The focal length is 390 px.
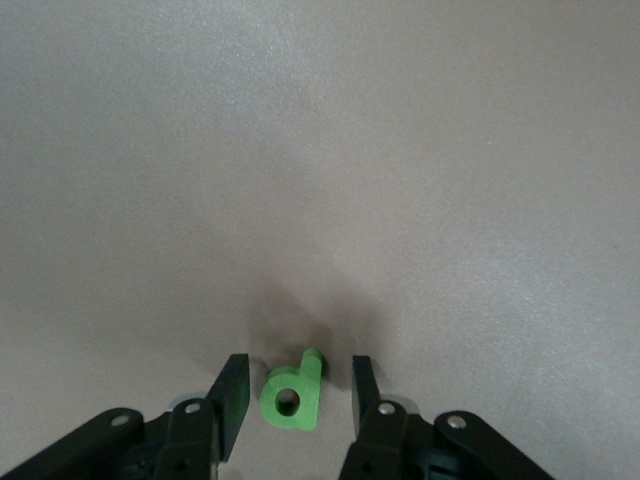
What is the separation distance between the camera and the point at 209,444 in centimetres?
9.3

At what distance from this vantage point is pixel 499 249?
0.154m

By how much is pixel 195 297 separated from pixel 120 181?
5.7 centimetres

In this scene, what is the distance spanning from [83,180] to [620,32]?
0.217 meters

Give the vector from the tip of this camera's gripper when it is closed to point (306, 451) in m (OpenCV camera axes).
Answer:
(0.003, 0.028, 0.003)

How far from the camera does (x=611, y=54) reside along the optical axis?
145mm

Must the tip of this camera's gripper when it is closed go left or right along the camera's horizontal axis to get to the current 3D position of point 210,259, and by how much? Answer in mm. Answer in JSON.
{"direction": "left", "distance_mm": 36}

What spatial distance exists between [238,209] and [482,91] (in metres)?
0.106

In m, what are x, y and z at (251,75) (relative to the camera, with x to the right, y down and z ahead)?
(-0.028, -0.067, 0.152)

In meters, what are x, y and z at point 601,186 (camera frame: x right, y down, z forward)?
(0.109, -0.023, 0.150)

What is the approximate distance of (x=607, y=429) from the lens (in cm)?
16.0

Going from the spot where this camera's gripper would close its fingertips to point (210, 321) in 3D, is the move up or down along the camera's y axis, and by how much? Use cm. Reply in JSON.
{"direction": "up", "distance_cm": 3.0}

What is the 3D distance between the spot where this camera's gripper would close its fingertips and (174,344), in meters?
0.057

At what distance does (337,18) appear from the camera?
0.148 meters

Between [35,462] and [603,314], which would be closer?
[35,462]

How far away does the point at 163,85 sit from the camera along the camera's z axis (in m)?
0.154

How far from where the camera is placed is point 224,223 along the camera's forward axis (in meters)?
0.159

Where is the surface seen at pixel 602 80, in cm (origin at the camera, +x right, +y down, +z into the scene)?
(10.6, -6.2, 14.6)

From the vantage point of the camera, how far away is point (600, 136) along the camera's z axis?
14.8cm

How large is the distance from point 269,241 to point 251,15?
89 millimetres

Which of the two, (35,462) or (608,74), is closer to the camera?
(35,462)

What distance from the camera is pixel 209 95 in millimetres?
154

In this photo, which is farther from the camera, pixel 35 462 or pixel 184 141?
pixel 184 141

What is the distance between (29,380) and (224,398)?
0.107 metres

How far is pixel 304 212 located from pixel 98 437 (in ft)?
0.325
